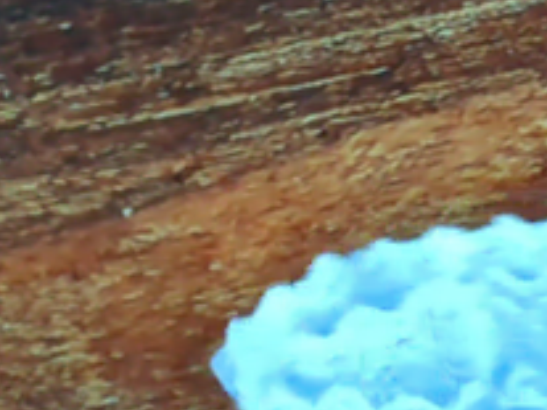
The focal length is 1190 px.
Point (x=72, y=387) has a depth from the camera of 0.297 meters.
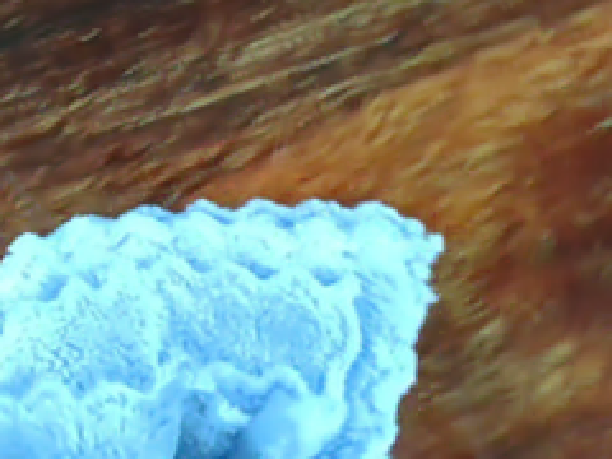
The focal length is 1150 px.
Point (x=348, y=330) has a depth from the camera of 0.202 meters.
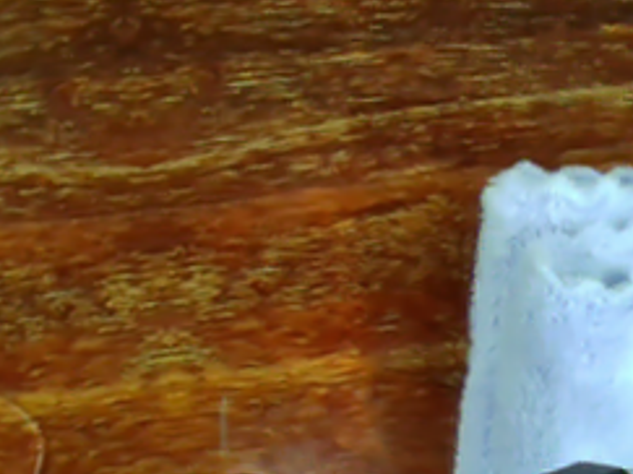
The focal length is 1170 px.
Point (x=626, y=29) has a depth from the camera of 0.320 meters.
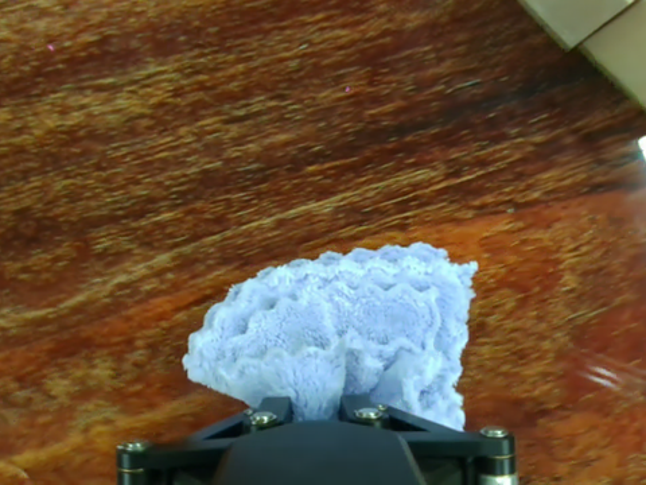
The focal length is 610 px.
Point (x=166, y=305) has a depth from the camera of 0.284 meters.
